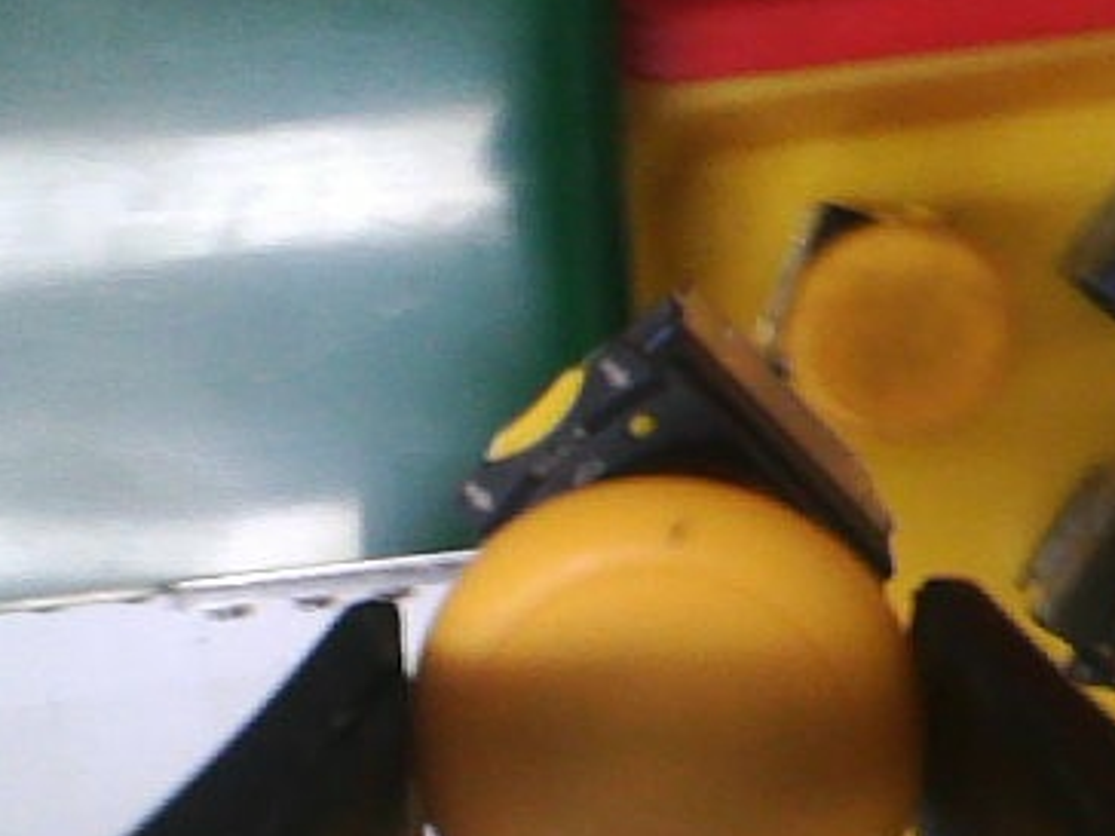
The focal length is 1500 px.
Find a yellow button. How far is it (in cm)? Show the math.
Location: (669, 745)
Endpoints: (418, 727), (917, 727)
Size in pixels = 917 - 418 = 499 px
Real size ≈ 3.4 cm
Depth = focal length × real size / size in pixels = 1500 × 3.4 / 499 = 10.2 cm
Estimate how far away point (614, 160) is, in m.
0.26
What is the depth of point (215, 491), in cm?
25.3
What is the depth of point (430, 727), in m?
0.10
